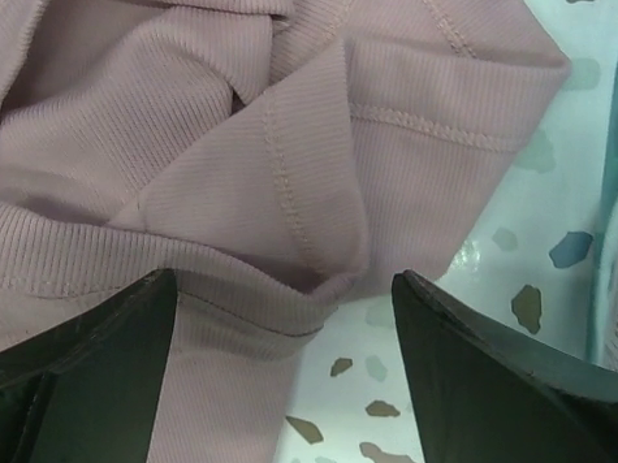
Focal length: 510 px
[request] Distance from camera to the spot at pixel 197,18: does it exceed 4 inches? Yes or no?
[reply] Yes.
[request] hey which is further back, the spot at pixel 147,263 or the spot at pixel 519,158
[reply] The spot at pixel 519,158.
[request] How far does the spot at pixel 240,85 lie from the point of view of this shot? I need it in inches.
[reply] 5.7 inches.
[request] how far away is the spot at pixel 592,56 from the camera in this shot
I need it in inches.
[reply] 6.6 inches.
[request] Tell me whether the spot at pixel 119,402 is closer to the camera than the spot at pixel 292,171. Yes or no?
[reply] Yes.
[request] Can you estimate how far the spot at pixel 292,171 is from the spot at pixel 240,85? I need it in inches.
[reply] 1.1 inches.
